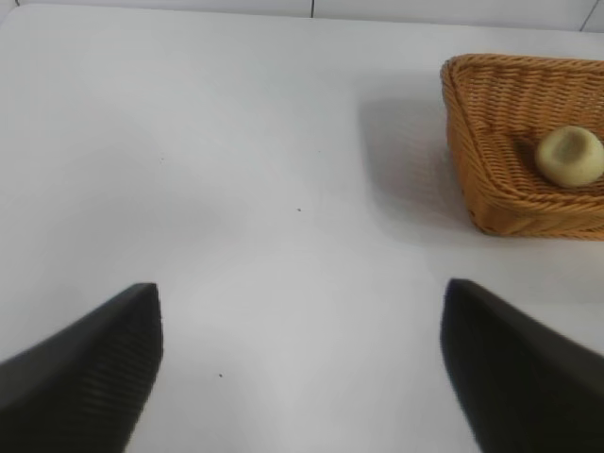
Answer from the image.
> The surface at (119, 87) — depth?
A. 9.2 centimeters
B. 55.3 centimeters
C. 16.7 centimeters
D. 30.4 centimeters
B. 55.3 centimeters
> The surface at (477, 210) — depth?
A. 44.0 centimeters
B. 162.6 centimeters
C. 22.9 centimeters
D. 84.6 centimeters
A. 44.0 centimeters
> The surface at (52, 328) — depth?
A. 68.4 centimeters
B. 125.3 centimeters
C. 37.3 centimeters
C. 37.3 centimeters
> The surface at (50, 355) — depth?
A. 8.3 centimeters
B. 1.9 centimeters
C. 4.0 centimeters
A. 8.3 centimeters
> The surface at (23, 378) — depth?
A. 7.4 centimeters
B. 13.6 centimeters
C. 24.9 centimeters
A. 7.4 centimeters
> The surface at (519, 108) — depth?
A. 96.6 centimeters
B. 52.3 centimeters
B. 52.3 centimeters
